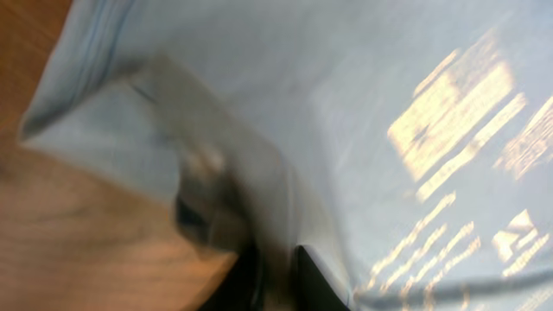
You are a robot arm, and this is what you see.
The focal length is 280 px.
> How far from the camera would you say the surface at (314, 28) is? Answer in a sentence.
I'd say 14.3 centimetres.
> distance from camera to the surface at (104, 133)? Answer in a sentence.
I'd estimate 13.4 centimetres.
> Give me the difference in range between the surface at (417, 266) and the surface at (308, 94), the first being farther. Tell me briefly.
7.5 centimetres farther.
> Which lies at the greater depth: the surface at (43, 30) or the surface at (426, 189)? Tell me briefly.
The surface at (426, 189), I'd say.
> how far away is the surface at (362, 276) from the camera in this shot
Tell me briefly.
21.5 centimetres from the camera.
